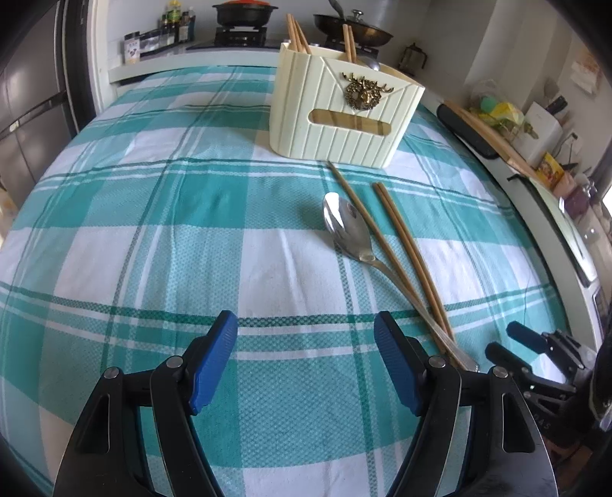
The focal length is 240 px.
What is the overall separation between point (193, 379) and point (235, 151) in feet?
0.806

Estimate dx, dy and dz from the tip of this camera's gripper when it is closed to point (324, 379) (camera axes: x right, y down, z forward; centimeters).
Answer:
(1.3, 4.4, 0.2)

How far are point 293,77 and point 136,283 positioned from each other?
0.223 meters

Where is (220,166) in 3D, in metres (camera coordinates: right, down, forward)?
(-0.088, -0.091, 0.227)

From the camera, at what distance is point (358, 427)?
0.381 feet

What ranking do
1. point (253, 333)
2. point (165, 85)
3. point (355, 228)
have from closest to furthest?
1. point (253, 333)
2. point (355, 228)
3. point (165, 85)

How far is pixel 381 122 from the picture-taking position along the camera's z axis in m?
0.224

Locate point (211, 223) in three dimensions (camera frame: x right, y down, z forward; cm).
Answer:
(-7.7, -2.4, 18.4)

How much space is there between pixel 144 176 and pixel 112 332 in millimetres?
166

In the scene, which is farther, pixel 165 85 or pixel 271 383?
pixel 165 85

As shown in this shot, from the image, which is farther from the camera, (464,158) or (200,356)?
(464,158)

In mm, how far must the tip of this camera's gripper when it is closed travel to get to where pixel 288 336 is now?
26

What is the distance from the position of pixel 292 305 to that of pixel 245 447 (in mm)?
100

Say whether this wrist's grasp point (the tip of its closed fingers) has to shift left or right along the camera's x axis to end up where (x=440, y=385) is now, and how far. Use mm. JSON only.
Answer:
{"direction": "right", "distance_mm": 45}

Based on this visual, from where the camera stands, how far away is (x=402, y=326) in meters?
0.164

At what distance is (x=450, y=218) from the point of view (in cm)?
25.9

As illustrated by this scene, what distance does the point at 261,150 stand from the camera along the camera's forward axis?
0.840 ft

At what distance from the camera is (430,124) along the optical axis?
496mm

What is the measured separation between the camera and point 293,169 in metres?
0.242

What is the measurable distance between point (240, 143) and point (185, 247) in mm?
158

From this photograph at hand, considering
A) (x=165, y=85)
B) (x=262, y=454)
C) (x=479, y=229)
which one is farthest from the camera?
(x=165, y=85)

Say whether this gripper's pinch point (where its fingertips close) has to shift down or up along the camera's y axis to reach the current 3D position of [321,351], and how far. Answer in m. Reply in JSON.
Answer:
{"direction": "down", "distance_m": 0.028}

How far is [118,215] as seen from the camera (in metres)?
0.169

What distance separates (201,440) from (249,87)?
21.24 inches

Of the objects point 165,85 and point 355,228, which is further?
point 165,85

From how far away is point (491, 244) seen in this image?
0.829 ft

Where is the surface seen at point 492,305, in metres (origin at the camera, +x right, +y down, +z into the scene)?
(0.205, 0.057, 0.194)
